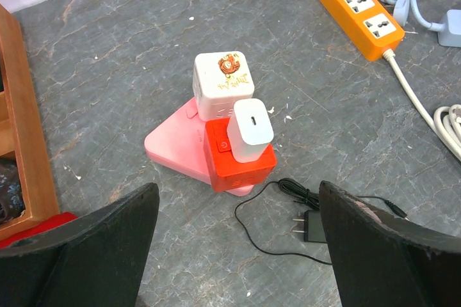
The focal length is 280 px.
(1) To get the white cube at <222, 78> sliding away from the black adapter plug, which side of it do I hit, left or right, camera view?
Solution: right
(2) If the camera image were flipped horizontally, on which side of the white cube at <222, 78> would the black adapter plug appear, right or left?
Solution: left
